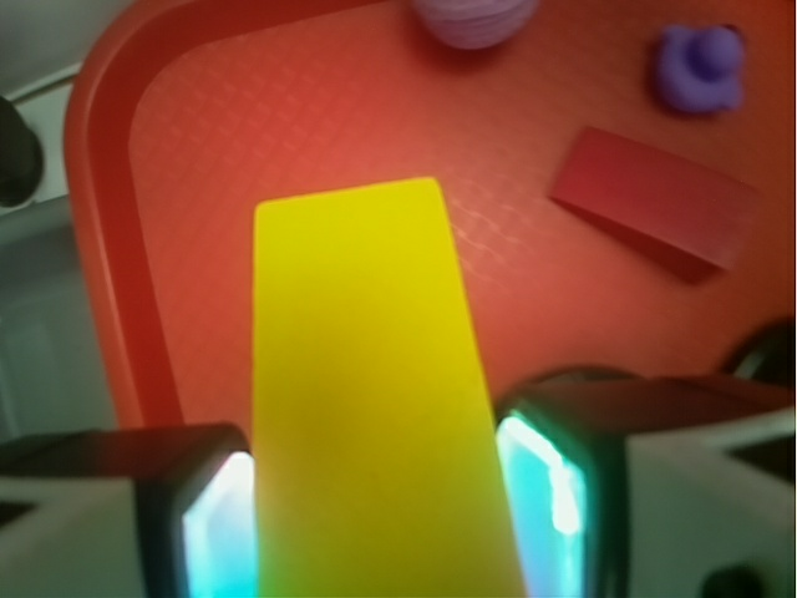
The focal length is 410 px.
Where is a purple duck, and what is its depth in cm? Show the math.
Location: (699, 67)
Edges: (656, 68), (738, 70)
Apparent size = sqrt((738 - 656)**2 + (70 - 68)**2) = 82 px
Physical size ~ 2.5 cm
Distance from the camera = focal length * physical size / apparent size = 410 * 2.5 / 82 = 12.5 cm
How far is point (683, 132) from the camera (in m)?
0.135
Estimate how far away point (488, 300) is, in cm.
14.1
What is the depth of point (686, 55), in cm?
12.2
